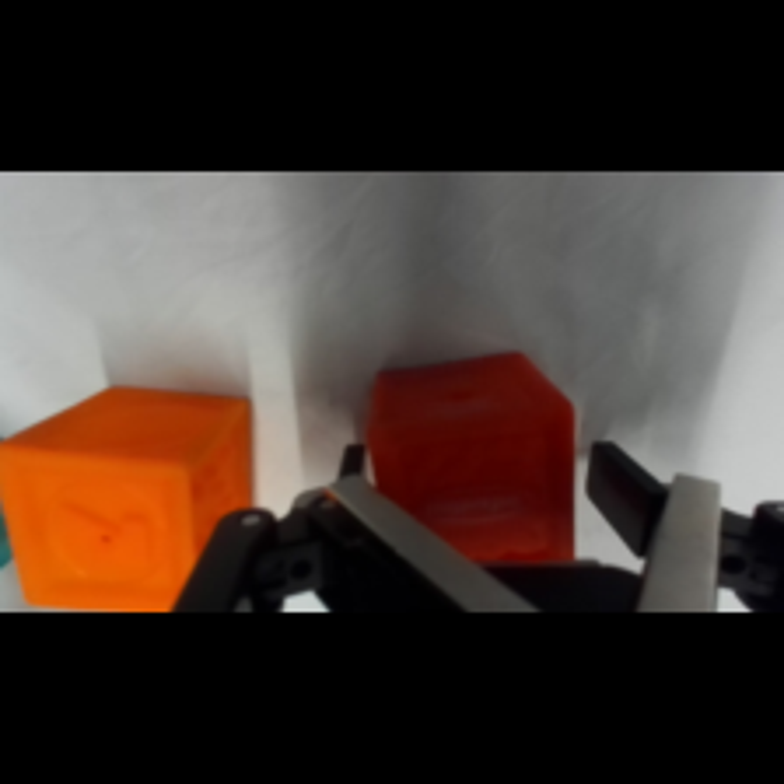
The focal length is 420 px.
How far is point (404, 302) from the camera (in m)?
0.147
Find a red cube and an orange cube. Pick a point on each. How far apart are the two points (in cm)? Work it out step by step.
Red cube: pixel (481, 453), depth ~ 11.2 cm
Orange cube: pixel (110, 502), depth ~ 12.1 cm
Offset across the image ~ 10.5 cm
Depth offset = 12.1 - 11.2 = 0.9 cm
Distance = sqrt(offset across the image**2 + depth offset**2) = sqrt(10.5**2 + 0.9**2) = 10.5 cm
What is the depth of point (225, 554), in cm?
8.9
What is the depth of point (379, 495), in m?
0.102
